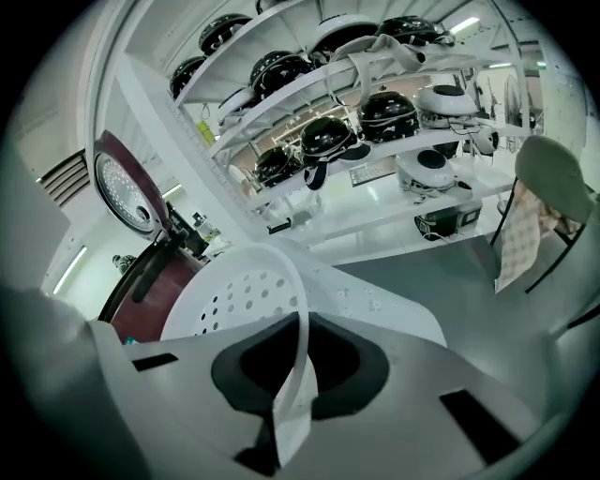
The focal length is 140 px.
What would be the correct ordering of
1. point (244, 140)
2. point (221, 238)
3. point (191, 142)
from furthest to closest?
point (221, 238)
point (244, 140)
point (191, 142)

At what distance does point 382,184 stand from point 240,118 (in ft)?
3.732

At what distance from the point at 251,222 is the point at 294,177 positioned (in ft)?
1.492

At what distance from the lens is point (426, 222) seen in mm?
983

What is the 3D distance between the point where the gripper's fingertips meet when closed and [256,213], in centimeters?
102.6

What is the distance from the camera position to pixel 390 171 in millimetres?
1159

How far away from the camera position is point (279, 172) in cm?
87.3

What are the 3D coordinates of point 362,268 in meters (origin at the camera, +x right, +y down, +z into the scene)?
(0.460, 0.179, 1.049)

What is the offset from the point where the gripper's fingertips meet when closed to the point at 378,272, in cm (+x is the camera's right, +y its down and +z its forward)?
(55.8, 14.3, 85.6)

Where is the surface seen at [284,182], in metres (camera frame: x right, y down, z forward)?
(-0.122, -0.415, 0.879)

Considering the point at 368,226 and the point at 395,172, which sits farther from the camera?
the point at 395,172

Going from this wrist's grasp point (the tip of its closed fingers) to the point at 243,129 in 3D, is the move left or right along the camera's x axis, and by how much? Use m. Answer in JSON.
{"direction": "left", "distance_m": 0.313}

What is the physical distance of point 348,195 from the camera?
1208mm

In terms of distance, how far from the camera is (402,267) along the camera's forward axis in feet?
2.888

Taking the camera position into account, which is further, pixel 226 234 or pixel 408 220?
pixel 408 220

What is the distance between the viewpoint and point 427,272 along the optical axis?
0.758 metres

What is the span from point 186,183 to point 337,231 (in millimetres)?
1064

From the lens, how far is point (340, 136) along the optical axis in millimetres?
626

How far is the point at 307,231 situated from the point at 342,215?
295mm

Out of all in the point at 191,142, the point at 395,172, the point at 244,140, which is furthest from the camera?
the point at 395,172

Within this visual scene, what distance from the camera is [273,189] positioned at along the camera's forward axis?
89.3cm

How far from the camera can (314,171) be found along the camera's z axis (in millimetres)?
662

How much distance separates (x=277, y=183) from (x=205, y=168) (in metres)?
0.486

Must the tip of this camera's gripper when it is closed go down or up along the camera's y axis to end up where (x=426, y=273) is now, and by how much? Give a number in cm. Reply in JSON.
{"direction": "down", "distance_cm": 13.0}

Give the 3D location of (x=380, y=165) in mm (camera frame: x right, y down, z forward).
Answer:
(858, -895, 1345)

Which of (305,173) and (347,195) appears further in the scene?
(347,195)

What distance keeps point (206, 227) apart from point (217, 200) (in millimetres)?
6008
